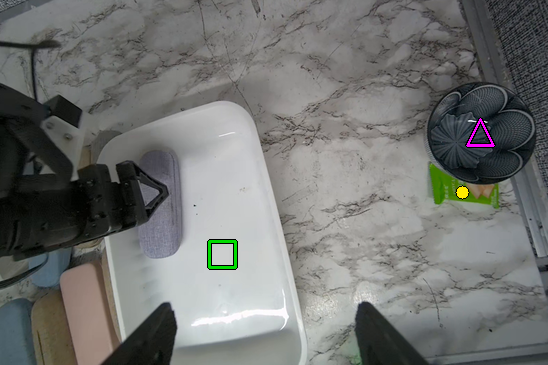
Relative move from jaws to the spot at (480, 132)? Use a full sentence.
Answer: Getting the fingertips onto the spot at (480, 132) requires moving 28.7cm to the right, 0.6cm up and 25.6cm forward.
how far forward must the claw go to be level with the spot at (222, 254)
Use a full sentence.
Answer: Ignoring sideways offset, the spot at (222, 254) is ahead of the fingertips along the gripper's axis by 23.1cm.
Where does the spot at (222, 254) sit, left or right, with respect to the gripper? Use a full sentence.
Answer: From the hand's current position, the spot at (222, 254) is to the left.
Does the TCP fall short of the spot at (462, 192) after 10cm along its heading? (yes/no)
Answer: Yes.
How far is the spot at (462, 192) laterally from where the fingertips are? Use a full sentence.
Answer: The side-to-side move that centers the gripper on the spot at (462, 192) is 26.5cm to the right.
